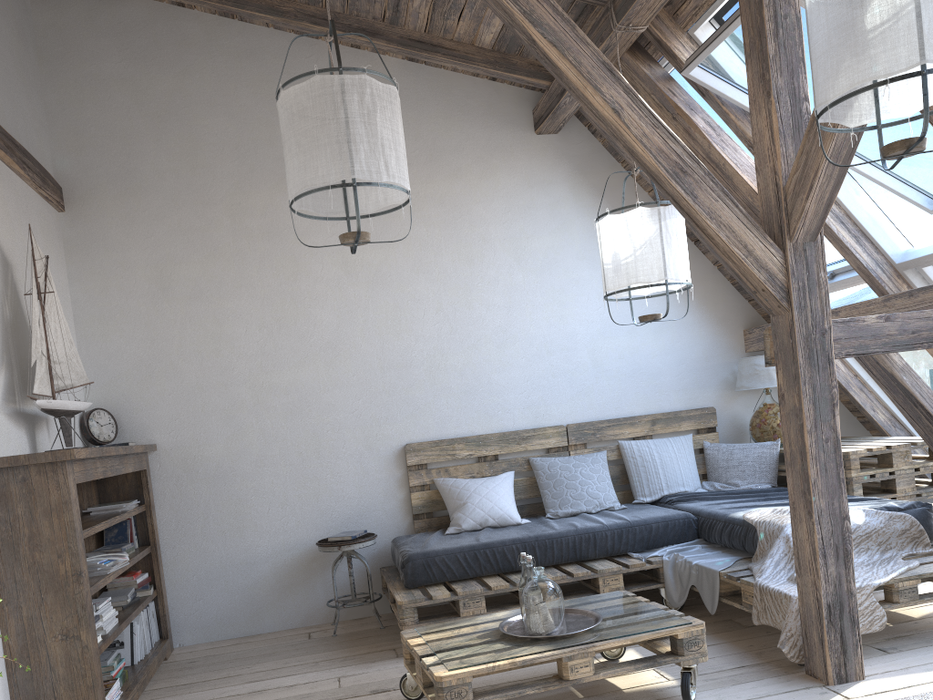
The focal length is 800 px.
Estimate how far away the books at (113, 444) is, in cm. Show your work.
Edge pixels: (97, 445), (135, 443)
Real size ≈ 21.1 cm
Apparent size = √((135 − 97)² + (445 − 443)²) = 38 px
Depth = focal length × real size ÷ apparent size = 800 × 21.1 ÷ 38 = 444.2 cm
